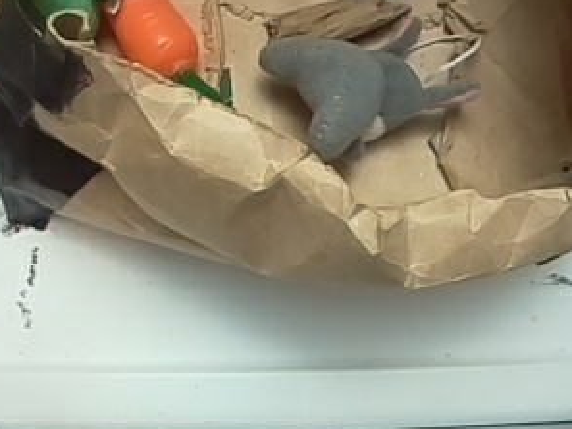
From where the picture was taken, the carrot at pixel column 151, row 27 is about 26.0 cm away.
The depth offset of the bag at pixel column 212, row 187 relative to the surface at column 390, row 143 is -11.4 cm.
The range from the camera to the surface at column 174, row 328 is 26.6 cm.
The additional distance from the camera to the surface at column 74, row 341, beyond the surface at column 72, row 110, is 8.9 cm.
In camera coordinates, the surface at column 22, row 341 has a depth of 26.0 cm.
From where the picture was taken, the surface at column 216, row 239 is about 18.7 cm away.
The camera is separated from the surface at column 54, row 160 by 21.7 cm.
